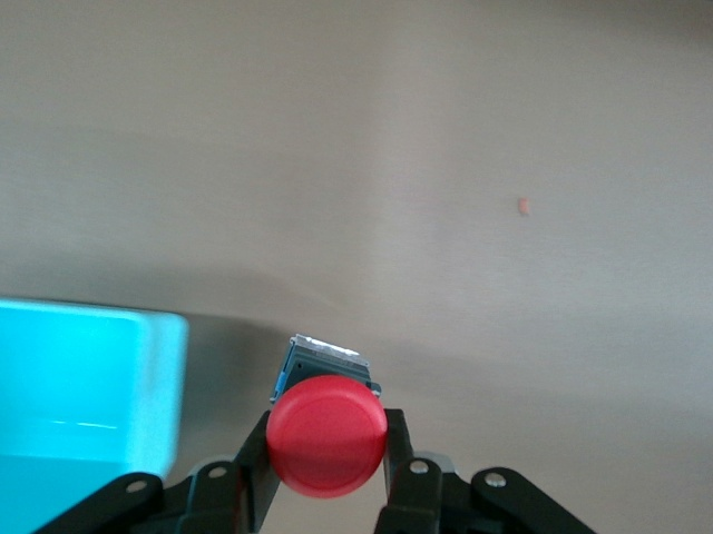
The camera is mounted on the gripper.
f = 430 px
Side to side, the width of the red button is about 3.7 cm.
